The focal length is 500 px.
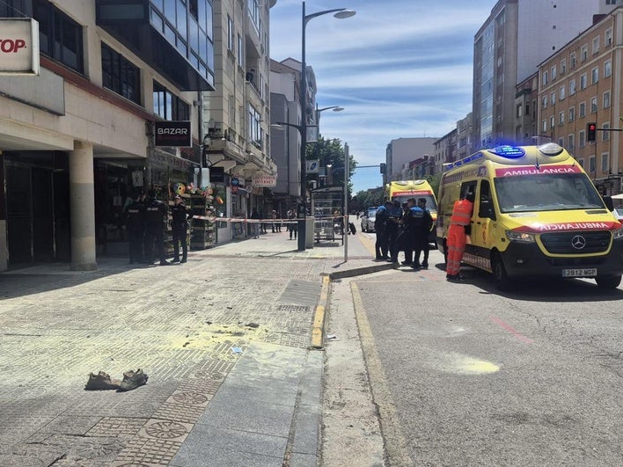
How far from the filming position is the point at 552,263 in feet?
27.1

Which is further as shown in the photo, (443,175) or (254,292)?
(443,175)

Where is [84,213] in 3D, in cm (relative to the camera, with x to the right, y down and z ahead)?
(-515, -46, 1120)

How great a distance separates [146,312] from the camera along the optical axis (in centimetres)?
711

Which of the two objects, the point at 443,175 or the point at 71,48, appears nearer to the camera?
the point at 71,48

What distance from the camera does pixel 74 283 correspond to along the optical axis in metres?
9.54

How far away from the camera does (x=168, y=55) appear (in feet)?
44.7

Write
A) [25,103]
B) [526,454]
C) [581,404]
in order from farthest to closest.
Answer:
[25,103]
[581,404]
[526,454]

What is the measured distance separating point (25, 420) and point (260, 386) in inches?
70.0

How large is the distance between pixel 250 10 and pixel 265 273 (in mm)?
20541

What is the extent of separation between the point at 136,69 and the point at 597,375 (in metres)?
13.7

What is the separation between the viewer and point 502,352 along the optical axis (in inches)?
215

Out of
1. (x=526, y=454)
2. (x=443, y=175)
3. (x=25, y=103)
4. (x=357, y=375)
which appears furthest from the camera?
(x=443, y=175)

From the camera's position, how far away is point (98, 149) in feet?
41.5

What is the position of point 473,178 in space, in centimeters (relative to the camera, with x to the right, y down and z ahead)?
(351, -118, 1079)

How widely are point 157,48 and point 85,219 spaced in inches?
197

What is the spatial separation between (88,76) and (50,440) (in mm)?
9918

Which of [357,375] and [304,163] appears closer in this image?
[357,375]

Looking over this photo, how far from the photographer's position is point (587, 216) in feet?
28.2

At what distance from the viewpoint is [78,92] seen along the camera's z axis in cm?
1054

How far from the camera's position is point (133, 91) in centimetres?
1407

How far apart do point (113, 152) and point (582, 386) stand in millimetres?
12135

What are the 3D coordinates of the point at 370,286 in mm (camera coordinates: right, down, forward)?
(1238, 1118, 10553)
